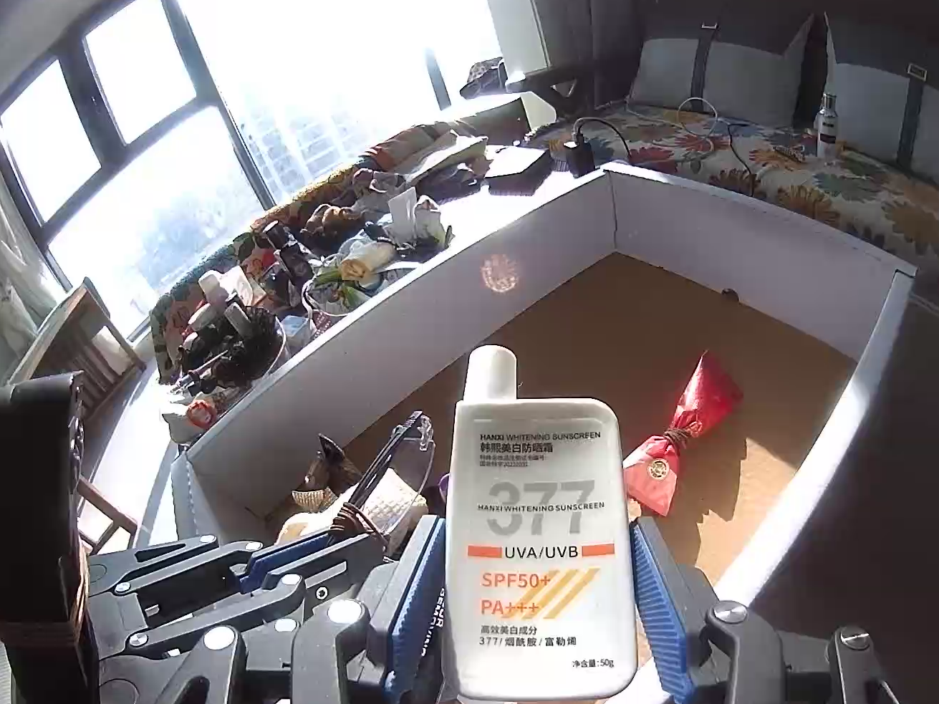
Hey, how wide's the sunscreen bottle at pixel (539, 566)?
[A] 6.5 centimetres [B] 4.5 centimetres
Answer: [B] 4.5 centimetres
Say which is more distant from the camera: the sunscreen bottle at pixel (539, 566) or the red packet at pixel (710, 395).
[A] the red packet [B] the sunscreen bottle
Answer: [A] the red packet
Not the pixel distance, the real one: how far is the red packet at pixel (710, 395) from the sunscreen bottle at pixel (539, 566)?
[A] 21.4 centimetres [B] 41.4 centimetres
Answer: [A] 21.4 centimetres
